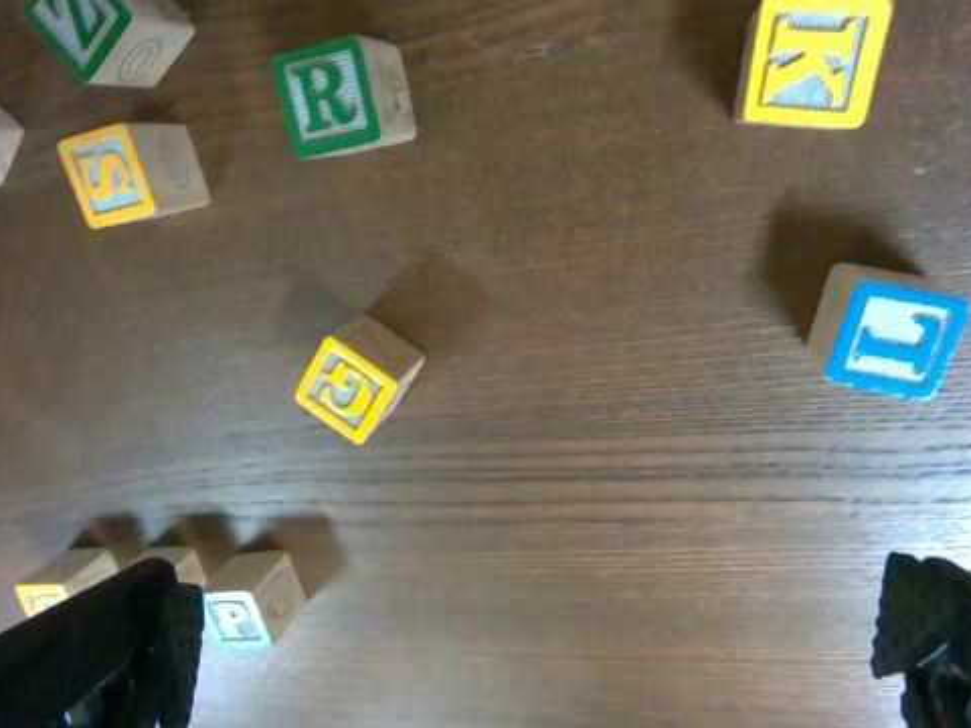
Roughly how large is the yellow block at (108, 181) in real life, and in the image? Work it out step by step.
Physical size: about 3.1 cm
Edge pixels: (91, 132), (123, 222)
Size in the image = sqrt((123 - 91)^2 + (222 - 132)^2) = 96 px
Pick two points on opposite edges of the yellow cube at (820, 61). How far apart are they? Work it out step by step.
Physical size: about 3.2 cm
Edge pixels: (746, 56), (878, 66)
Size in the image = sqrt((878 - 746)^2 + (66 - 56)^2) = 132 px
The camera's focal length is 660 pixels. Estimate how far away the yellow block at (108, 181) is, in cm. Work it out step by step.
Depth = focal length * physical size / size in the image = 660 * 3.1 / 96 = 21.3 cm
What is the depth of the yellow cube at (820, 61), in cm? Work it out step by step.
Depth = focal length * physical size / size in the image = 660 * 3.2 / 132 = 16.0 cm
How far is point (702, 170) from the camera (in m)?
0.213
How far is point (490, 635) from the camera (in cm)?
29.1
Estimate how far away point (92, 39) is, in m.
0.212
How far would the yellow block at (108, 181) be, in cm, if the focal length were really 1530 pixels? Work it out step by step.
Depth = focal length * physical size / size in the image = 1530 * 3.1 / 96 = 49.4 cm
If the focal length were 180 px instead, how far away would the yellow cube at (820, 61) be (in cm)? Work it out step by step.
Depth = focal length * physical size / size in the image = 180 * 3.2 / 132 = 4.4 cm
